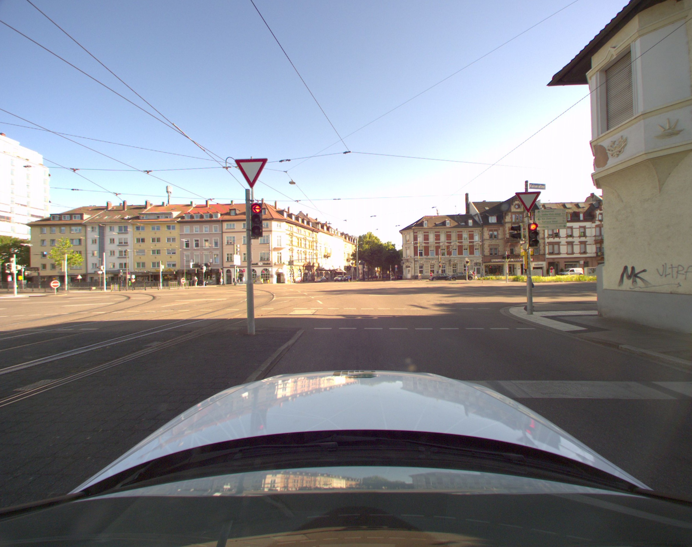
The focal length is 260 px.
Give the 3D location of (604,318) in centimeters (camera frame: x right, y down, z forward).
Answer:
(729, 131, 744)

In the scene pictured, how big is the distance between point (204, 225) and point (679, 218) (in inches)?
2636

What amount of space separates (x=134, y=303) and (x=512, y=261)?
61.9 meters

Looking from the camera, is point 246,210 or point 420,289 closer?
point 246,210

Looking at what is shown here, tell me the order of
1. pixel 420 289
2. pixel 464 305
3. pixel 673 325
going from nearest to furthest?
pixel 673 325, pixel 464 305, pixel 420 289

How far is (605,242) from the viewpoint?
7.48 meters

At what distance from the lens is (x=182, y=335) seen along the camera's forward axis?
636 cm

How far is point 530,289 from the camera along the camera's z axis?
64.9 feet

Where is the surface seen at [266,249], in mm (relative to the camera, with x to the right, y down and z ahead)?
(-18856, -4897, 58052)

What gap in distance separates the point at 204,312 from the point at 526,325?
1105cm

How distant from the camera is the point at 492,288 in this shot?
818 inches

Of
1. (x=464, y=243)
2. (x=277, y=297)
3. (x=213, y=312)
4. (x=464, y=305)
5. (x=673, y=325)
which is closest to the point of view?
(x=673, y=325)

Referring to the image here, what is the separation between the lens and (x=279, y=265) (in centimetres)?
5860

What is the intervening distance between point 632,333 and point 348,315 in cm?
711

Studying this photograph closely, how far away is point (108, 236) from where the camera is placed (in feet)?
192

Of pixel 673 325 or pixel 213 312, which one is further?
pixel 213 312

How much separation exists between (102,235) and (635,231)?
8221 cm

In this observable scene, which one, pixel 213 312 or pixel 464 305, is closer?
pixel 213 312

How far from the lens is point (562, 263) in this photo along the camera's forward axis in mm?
56785

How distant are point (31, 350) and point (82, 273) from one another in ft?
251

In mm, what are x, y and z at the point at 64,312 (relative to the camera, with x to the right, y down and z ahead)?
(-12692, 1781, 11477)

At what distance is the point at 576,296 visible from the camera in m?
14.2

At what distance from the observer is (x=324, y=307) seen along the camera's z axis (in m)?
11.1
